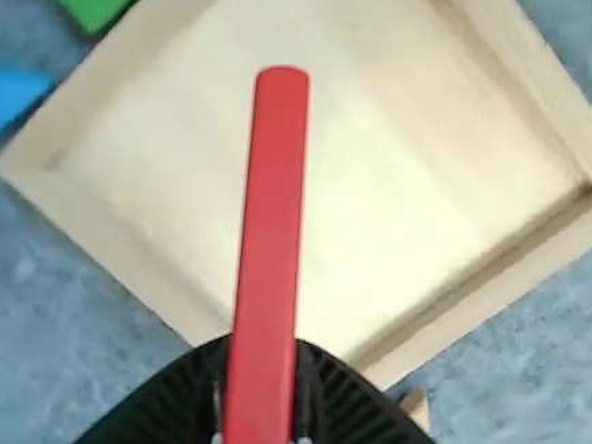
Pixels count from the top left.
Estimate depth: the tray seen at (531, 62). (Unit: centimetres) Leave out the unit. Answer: 14.6
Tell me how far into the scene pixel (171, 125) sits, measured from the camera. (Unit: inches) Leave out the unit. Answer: 6.4
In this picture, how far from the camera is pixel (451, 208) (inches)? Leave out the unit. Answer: 6.7
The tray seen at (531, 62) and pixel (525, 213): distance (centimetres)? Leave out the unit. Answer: 4.2
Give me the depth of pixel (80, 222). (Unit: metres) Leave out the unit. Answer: 0.167
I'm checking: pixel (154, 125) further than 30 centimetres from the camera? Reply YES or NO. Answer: NO.
